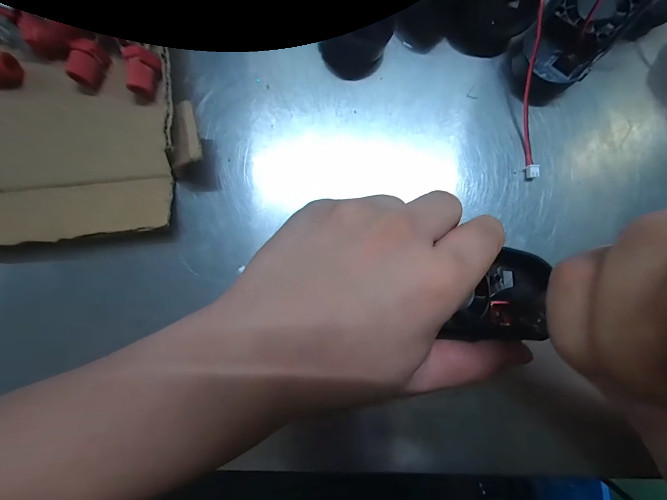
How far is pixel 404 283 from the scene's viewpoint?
100 millimetres

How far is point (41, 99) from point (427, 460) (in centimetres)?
45.3

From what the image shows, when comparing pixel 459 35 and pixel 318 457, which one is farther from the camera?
pixel 318 457

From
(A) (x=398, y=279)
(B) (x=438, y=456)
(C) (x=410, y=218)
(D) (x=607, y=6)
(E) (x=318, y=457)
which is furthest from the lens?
(B) (x=438, y=456)

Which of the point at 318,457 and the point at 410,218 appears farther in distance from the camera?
the point at 318,457

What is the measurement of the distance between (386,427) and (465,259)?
0.291 metres

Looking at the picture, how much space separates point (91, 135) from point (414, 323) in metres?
0.242

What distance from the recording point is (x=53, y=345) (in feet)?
0.448

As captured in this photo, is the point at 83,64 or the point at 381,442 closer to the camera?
the point at 83,64

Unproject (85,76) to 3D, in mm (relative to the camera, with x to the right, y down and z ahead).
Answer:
(-142, -99, 164)

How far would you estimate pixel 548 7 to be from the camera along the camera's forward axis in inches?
7.41

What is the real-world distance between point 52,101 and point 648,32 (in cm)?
41.9

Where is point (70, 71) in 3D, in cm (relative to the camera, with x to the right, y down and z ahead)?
(-14.8, -10.1, 16.1)

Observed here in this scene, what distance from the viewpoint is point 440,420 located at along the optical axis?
33.0 centimetres

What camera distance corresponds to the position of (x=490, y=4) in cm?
19.0

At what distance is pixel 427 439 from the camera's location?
1.056 ft

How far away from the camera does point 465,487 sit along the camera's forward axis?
380 mm

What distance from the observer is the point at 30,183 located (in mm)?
171

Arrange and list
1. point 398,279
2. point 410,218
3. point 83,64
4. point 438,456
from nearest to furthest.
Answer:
point 398,279 → point 410,218 → point 83,64 → point 438,456

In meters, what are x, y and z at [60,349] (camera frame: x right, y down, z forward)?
(-0.138, 0.050, 0.144)

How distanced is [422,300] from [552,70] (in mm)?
208

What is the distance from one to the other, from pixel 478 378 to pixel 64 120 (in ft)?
0.944

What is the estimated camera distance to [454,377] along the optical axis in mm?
128
